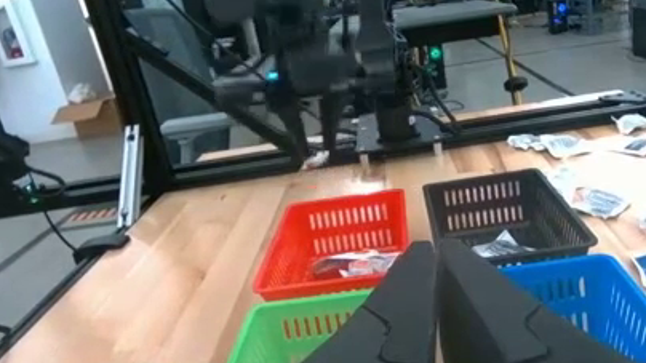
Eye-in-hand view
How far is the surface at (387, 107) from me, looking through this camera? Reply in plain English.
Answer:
The distance between the lens and the surface at (387, 107) is 74.5 centimeters.
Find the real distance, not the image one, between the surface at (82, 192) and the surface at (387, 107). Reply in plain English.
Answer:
The Euclidean distance from the surface at (82, 192) to the surface at (387, 107) measures 45.1 centimeters.
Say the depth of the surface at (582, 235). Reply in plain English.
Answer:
Seen from the camera, the surface at (582, 235) lies at a depth of 36.1 centimeters.
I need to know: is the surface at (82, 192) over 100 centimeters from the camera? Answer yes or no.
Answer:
No
